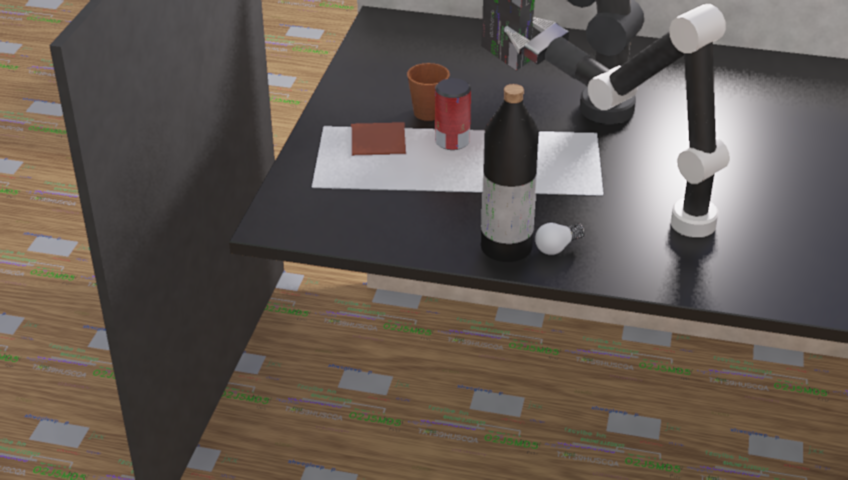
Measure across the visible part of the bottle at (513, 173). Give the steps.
Real size ≈ 8.5 cm
Opposite edges: (483, 172), (536, 174)
Size in the image = sqrt((536 - 483)^2 + (174 - 172)^2) = 53 px
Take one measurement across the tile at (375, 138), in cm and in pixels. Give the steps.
Real size ≈ 10.0 cm
Opposite edges: (351, 139), (404, 138)
Size in the image = sqrt((404 - 351)^2 + (139 - 138)^2) = 53 px
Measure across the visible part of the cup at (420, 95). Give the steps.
Real size ≈ 10.6 cm
Opposite edges: (414, 114), (432, 63)
Size in the image = sqrt((432 - 414)^2 + (114 - 63)^2) = 54 px
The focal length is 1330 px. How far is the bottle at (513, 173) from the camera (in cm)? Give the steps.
Depth = focal length * real size / size in the image = 1330 * 8.5 / 53 = 213.3 cm
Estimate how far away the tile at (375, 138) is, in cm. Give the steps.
Depth = focal length * real size / size in the image = 1330 * 10.0 / 53 = 250.9 cm
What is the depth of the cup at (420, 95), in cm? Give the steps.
Depth = focal length * real size / size in the image = 1330 * 10.6 / 54 = 261.1 cm
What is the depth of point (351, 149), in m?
2.487
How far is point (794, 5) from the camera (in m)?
2.720
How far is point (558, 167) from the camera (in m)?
2.448
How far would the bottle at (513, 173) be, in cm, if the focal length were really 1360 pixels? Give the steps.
Depth = focal length * real size / size in the image = 1360 * 8.5 / 53 = 218.1 cm
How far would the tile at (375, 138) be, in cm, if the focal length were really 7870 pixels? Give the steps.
Depth = focal length * real size / size in the image = 7870 * 10.0 / 53 = 1484.9 cm
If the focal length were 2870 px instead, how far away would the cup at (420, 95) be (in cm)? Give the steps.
Depth = focal length * real size / size in the image = 2870 * 10.6 / 54 = 563.4 cm
